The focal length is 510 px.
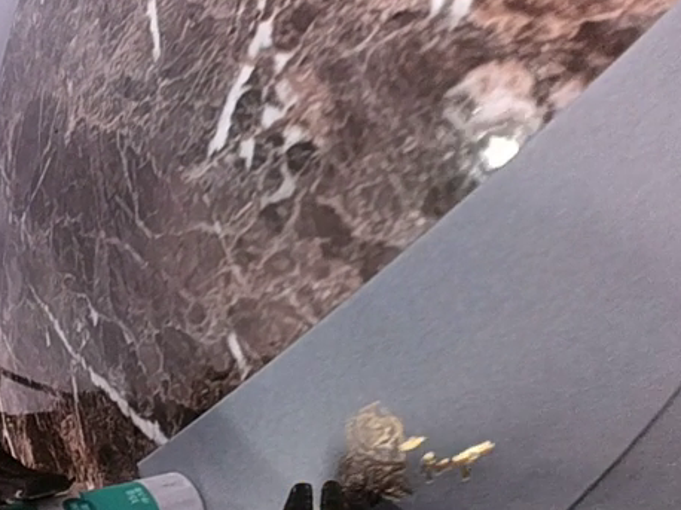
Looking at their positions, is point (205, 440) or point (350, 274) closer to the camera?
point (350, 274)

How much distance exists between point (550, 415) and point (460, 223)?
1.34 inches

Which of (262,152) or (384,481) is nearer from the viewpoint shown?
(384,481)

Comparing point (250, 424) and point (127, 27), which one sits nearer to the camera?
point (250, 424)

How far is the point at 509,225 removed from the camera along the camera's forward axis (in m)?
0.08

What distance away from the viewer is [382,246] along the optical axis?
3.68 inches

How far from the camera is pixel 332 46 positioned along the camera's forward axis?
10.3cm

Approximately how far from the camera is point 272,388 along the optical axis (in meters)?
0.11

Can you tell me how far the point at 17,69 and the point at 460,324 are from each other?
402mm

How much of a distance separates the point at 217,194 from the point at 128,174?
57mm

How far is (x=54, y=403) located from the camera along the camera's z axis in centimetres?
22.2

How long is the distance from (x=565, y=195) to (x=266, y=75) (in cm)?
7.8

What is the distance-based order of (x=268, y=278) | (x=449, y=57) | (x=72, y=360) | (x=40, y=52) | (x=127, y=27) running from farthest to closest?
(x=40, y=52) > (x=72, y=360) > (x=127, y=27) > (x=268, y=278) > (x=449, y=57)

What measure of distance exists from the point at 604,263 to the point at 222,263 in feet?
0.30

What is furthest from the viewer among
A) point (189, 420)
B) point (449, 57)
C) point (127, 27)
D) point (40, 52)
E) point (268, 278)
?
point (40, 52)

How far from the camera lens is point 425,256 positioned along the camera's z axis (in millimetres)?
87

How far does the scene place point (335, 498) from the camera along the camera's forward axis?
0.08 m

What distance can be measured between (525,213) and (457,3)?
0.04 metres

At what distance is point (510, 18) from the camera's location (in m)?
0.08

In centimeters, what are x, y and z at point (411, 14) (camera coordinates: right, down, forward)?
(1.4, -4.6, 9.0)

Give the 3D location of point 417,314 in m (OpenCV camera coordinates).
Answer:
(0.013, 0.010, 0.087)

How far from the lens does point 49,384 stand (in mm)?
227

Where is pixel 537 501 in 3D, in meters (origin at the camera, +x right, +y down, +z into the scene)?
(0.031, 0.038, 0.069)
